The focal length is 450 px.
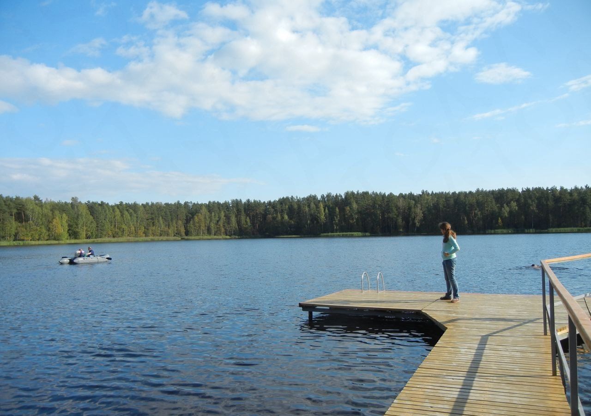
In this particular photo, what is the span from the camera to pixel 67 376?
11.1m

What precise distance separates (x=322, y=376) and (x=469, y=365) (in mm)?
3581

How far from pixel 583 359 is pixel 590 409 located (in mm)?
3355

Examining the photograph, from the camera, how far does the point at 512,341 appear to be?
31.3 feet

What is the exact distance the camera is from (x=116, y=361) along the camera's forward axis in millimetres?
12250

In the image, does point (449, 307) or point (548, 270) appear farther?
point (449, 307)

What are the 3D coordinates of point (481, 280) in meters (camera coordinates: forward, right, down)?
(26.84, 11.17, 4.33)

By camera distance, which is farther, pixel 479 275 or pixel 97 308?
pixel 479 275

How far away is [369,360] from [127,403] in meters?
5.83

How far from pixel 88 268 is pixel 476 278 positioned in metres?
37.4

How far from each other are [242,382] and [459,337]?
5023mm

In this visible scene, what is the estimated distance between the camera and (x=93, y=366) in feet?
38.9

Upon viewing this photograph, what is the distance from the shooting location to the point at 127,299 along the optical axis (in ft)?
76.1

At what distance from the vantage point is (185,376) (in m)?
10.8

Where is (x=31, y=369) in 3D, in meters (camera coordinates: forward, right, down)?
(11.85, -6.98, 4.26)

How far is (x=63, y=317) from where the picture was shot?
746 inches

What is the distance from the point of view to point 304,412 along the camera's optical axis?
853cm

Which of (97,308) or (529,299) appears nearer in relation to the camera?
(529,299)

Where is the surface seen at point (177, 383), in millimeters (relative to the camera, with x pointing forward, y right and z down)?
(10344, -2736, 4048)

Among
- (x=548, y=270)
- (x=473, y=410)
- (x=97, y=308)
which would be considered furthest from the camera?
(x=97, y=308)

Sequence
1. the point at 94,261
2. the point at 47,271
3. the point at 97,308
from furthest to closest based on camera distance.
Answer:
the point at 94,261
the point at 47,271
the point at 97,308

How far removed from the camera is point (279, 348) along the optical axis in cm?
1291

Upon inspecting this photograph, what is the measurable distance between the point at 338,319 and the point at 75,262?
42479 millimetres
